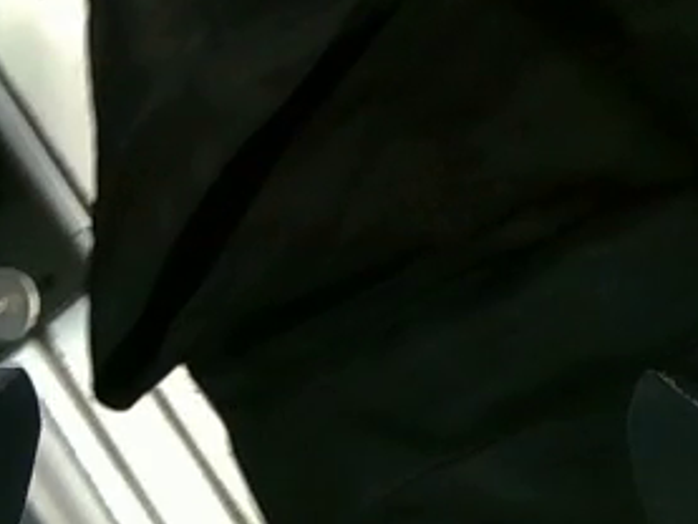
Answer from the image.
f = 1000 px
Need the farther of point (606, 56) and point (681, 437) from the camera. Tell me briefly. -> Point (606, 56) lies farther out.
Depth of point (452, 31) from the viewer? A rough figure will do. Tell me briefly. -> 25 cm or so.
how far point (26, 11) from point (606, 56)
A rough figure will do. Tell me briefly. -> That's roughly 24 cm.
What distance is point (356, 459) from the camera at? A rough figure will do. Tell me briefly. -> 33 cm.
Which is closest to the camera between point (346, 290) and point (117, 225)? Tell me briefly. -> Point (117, 225) is closer.
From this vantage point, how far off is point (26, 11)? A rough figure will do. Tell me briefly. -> 40 cm.
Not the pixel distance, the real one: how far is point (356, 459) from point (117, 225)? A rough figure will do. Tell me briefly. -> I'd say 12 cm.
